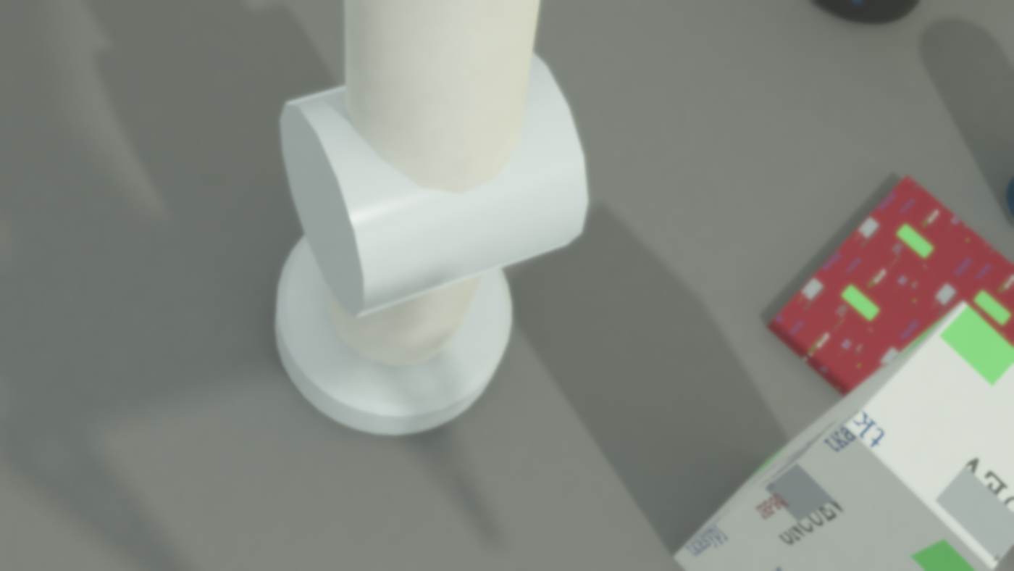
point-to-point distance the box near [887, 471]–the spot at [954, 279] (mm) = 294
the spot at [329, 403] depth from viewpoint (mm) = 610
the box near [887, 471] camera depth (mm) = 451
the spot at [954, 279] depth from viewpoint (mm) = 715
direct distance the spot at [329, 403]–the spot at [409, 210] (mm) = 170
